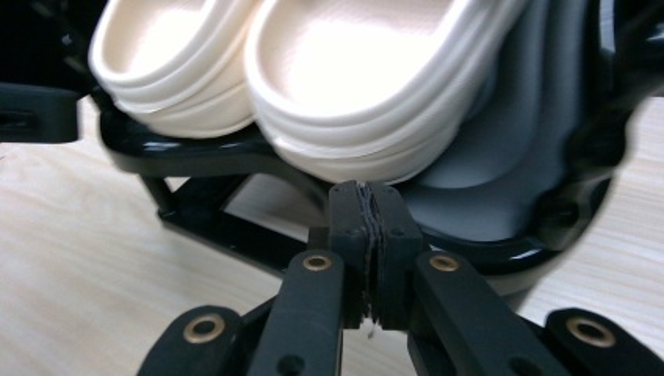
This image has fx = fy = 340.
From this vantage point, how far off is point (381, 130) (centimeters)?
Its depth is about 12.2 centimeters.
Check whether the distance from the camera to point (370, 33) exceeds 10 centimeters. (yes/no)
yes
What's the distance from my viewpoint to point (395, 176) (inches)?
Maybe 5.6 inches.
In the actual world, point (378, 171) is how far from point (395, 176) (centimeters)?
About 1.1 centimeters apart.
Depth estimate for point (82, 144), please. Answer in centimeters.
Depth: 38.9 centimeters.
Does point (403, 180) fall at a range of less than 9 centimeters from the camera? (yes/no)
no
